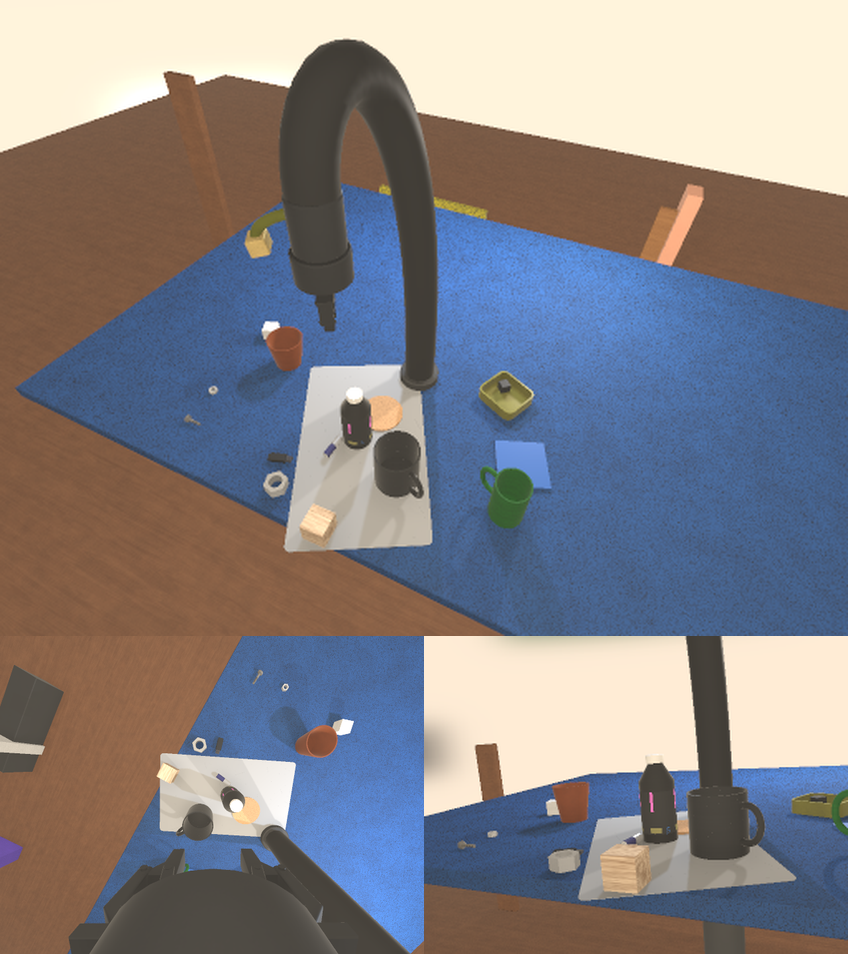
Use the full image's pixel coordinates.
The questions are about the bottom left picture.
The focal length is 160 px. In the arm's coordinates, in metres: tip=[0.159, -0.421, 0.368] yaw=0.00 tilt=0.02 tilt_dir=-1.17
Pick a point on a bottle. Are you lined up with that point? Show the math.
Bottle: at (232, 799)
Where the gripper would land: (211, 788)
Error right in the image ≈ 0.051 m
Error up in the image ≈ -0.012 m
Image right, in the arm's axes = (cos(yaw), sin(yaw)) = (cos(0.00), sin(0.00)) = (1.000, 0.000)
Image up, in the arm's axes = (-sin(yaw), cos(yaw)) = (0.000, 1.000)
Move = error right × image right + error up × image up = 0.051 × (1.000, 0.000) + (-0.012) × (0.000, 1.000) = (0.051, -0.012) m
Target = tip + move = (0.159, -0.421) + (0.051, -0.012) = (0.210, -0.433) m
Length of the move = √(0.051² + (-0.012)²) = 0.052 m
Lined up (within 0.02 m)? 0.052 ≥ 0.02, so no
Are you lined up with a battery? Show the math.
Battery: at (223, 780)
Where the gripper would land: (211, 788)
Error right in the image ≈ 0.038 m
Error up in the image ≈ 0.027 m
Image right, in the arm's axes = (cos(yaw), sin(yaw)) = (cos(0.00), sin(0.00)) = (1.000, 0.000)
Image up, in the arm's axes = (-sin(yaw), cos(yaw)) = (0.000, 1.000)
Move = error right × image right + error up × image up = 0.038 × (1.000, 0.000) + 0.027 × (0.000, 1.000) = (0.038, 0.027) m
Target = tip + move = (0.159, -0.421) + (0.038, 0.027) = (0.197, -0.394) m
Length of the move = √(0.038² + 0.027²) = 0.047 m
Lined up (within 0.02 m)? 0.047 ≥ 0.02, so no
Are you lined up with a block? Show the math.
Block: at (167, 772)
Where the gripper would land: (211, 788)
Error right in the image ≈ -0.126 m
Error up in the image ≈ 0.052 m
Image right, in the arm's axes = (cos(yaw), sin(yaw)) = (cos(0.00), sin(0.00)) = (1.000, 0.000)
Image up, in the arm's axes = (-sin(yaw), cos(yaw)) = (0.000, 1.000)
Move = error right × image right + error up × image up = -0.126 × (1.000, 0.000) + 0.052 × (0.000, 1.000) = (-0.126, 0.052) m
Target = tip + move = (0.159, -0.421) + (-0.126, 0.052) = (0.033, -0.369) m
Length of the move = √((-0.126)² + 0.052²) = 0.136 m
Lined up (within 0.02 m)? 0.136 ≥ 0.02, so no
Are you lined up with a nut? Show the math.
Nut: at (196, 741)
Where the gripper would land: (211, 788)
Error right in the image ≈ -0.043 m
Error up in the image ≈ 0.141 m
Image right, in the arm's axes = (cos(yaw), sin(yaw)) = (cos(0.00), sin(0.00)) = (1.000, 0.000)
Image up, in the arm's axes = (-sin(yaw), cos(yaw)) = (0.000, 1.000)
Move = error right × image right + error up × image up = -0.043 × (1.000, 0.000) + 0.141 × (0.000, 1.000) = (-0.043, 0.141) m
Target = tip + move = (0.159, -0.421) + (-0.043, 0.141) = (0.116, -0.280) m
Length of the move = √((-0.043)² + 0.141²) = 0.147 m
Lined up (within 0.02 m)? 0.147 ≥ 0.02, so no
